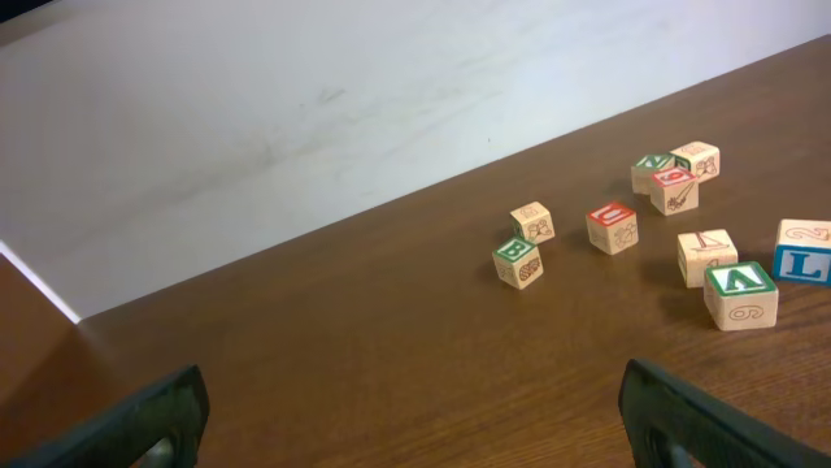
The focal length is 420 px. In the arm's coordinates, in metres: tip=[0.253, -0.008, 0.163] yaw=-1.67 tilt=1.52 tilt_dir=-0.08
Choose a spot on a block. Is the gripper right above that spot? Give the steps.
Block: pixel (803, 239)
Where the gripper would land: below the picture
Gap right in the picture ≈ 0.218 m
Gap up in the picture ≈ 0.170 m
Picture right, in the arm's axes = (cos(yaw), sin(yaw)) = (cos(-1.67), sin(-1.67)) = (-0.099, -0.995)
Picture up, in the arm's axes = (-sin(yaw), cos(yaw)) = (0.995, -0.099)
Move = gap right × picture right + gap up × picture up = 0.218 × (-0.099, -0.995) + 0.170 × (0.995, -0.099) = (0.148, -0.234) m
Goal = tip + move = (0.253, -0.008) + (0.148, -0.234) = (0.401, -0.242) m
Length of the move = √(0.148² + (-0.234)²) = 0.277 m
Lined up (within 0.02 m)? 0.277 ≥ 0.02, so no
